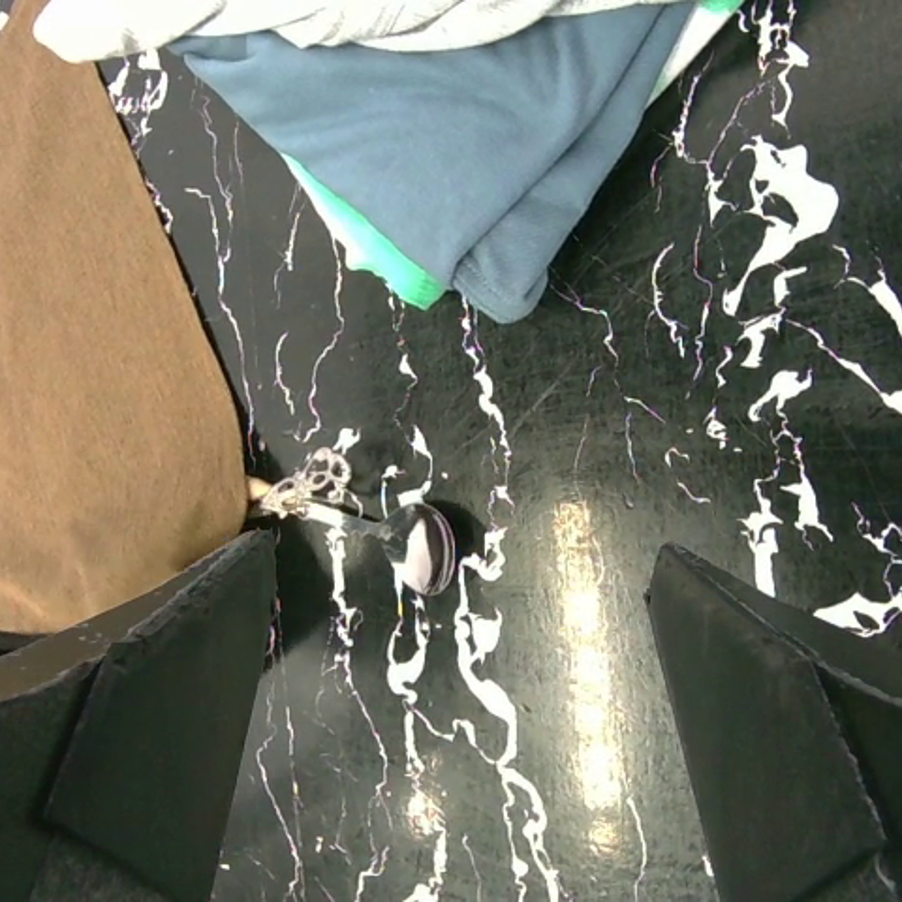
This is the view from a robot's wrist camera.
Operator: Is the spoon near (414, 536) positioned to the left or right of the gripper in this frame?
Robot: Left, no doubt.
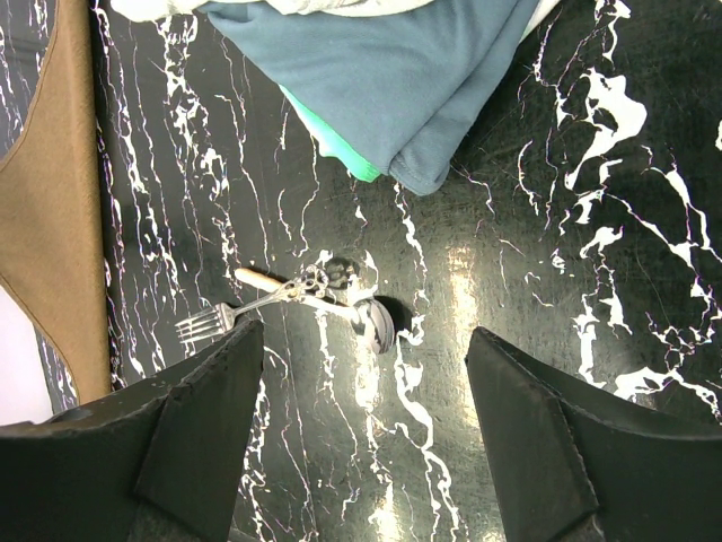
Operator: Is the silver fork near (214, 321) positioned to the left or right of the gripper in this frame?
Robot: Left, no doubt.
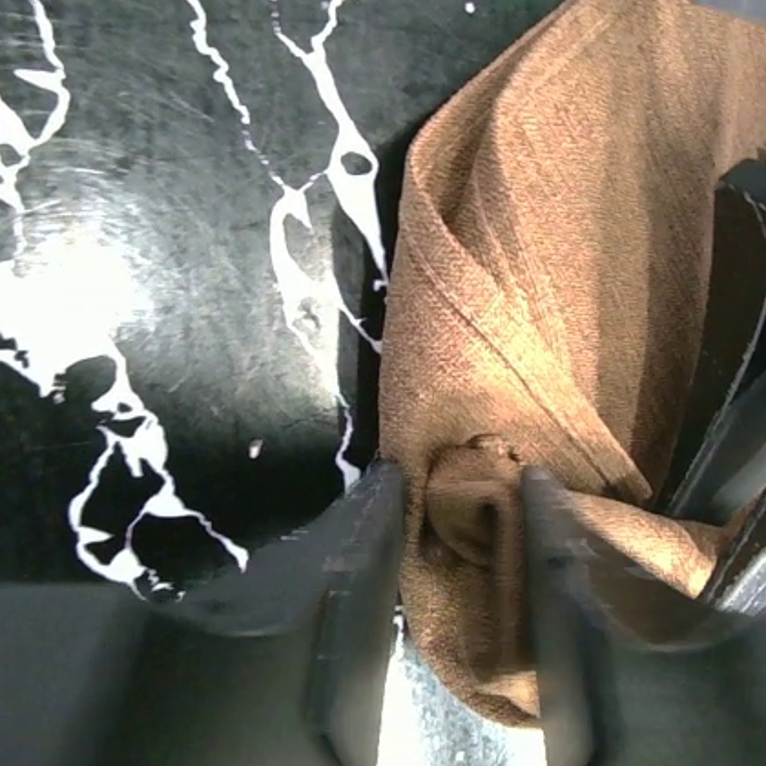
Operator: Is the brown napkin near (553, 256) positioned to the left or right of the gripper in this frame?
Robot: Right, no doubt.
